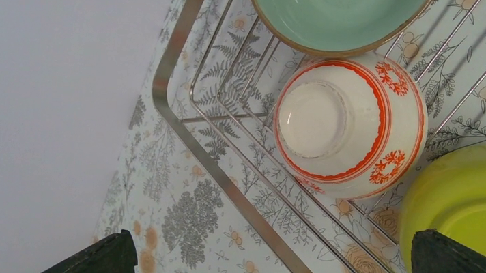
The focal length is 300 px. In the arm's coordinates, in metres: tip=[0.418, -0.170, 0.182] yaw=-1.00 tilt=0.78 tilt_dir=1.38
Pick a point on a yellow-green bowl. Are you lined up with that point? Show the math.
Yellow-green bowl: at (480, 194)
Where the gripper would land if lowered straight down: (398, 195)
Gap right in the picture ≈ 0.054 m
Gap up in the picture ≈ 0.010 m
Picture right, in the arm's axes = (cos(yaw), sin(yaw)) = (cos(-1.00), sin(-1.00)) = (0.540, -0.841)
Picture up, in the arm's axes = (-sin(yaw), cos(yaw)) = (0.841, 0.540)
Move = gap right · picture right + gap up · picture up = 0.054 · (0.540, -0.841) + 0.010 · (0.841, 0.540) = (0.038, -0.040) m
Goal = tip + move = (0.418, -0.170) + (0.038, -0.040) = (0.456, -0.210) m
Length of the move = √(0.038² + (-0.040)²) = 0.055 m
Lined up (within 0.02 m)? 0.055 ≥ 0.02, so no
